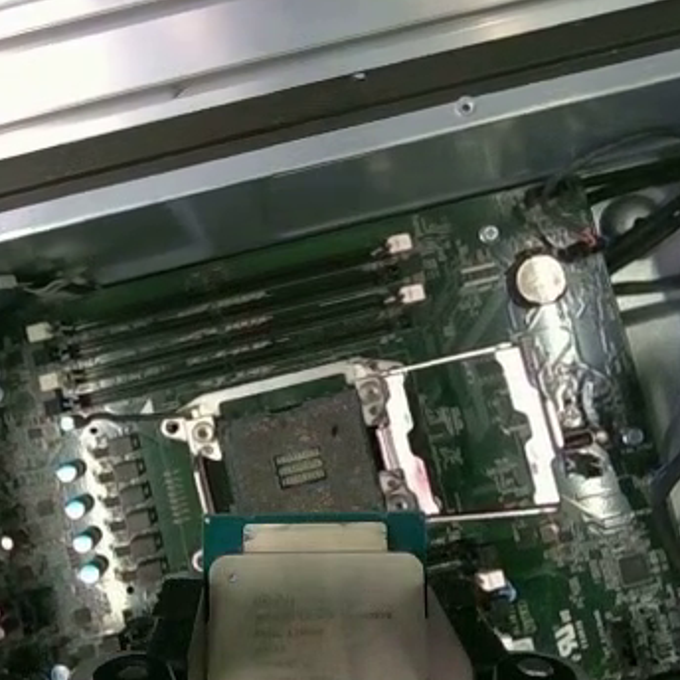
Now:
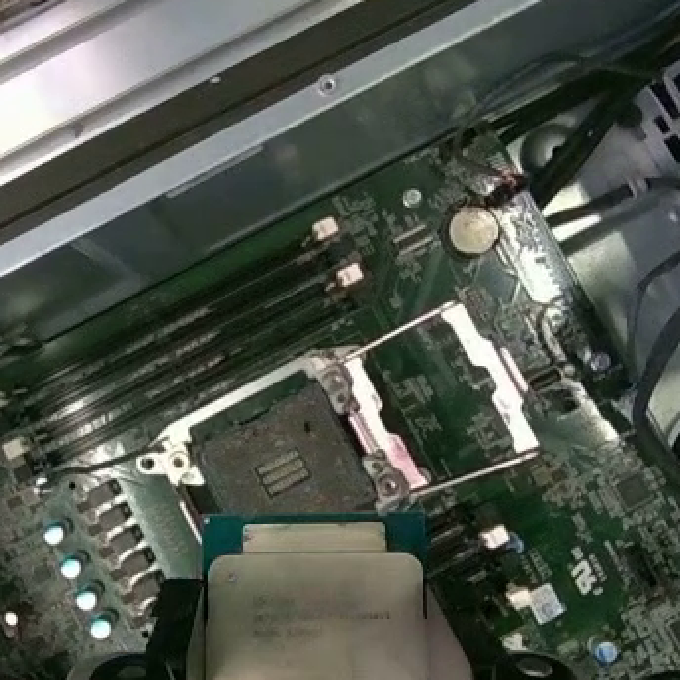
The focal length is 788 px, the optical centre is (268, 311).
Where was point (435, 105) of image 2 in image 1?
[536, 151]
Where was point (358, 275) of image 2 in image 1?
[420, 296]
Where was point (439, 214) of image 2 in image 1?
[511, 256]
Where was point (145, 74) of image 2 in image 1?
[252, 53]
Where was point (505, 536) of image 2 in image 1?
[500, 582]
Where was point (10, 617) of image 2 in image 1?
[6, 542]
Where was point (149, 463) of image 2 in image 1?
[173, 427]
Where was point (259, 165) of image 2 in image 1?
[356, 168]
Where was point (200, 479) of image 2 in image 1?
[219, 454]
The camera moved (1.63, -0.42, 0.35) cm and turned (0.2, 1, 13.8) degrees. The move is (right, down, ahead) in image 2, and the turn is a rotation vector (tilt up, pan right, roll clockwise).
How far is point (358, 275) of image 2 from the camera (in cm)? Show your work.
In image 1: (420, 296)
Lens distortion: small
With the camera's turn undone = (420, 296) rotated by (-0.2, -1, -13.8) degrees = (398, 265)
Disparity in x = 398 - 358 = 40 px
Pixels from centre = 398 - 268 = 130 px
Depth = (focal length × move right - pixels from centre × move ahead) / disparity = (788 × 1.63 - 130 × 0.35) / 40 = (1284.44 - 45.5) / 40 = 1238.94 / 40 = 31.0 cm
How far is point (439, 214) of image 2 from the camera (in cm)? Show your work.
In image 1: (511, 256)
Lens distortion: small
With the camera's turn undone = (511, 256) rotated by (-0.2, -1, -13.8) degrees = (476, 205)
Disparity in x = 476 - 439 = 37 px
Pixels from centre = 476 - 268 = 208 px
Depth = (focal length × move right - pixels from centre × move ahead) / disparity = (788 × 1.63 - 208 × 0.35) / 37 = (1284.44 - 72.8) / 37 = 1211.64 / 37 = 32.7 cm
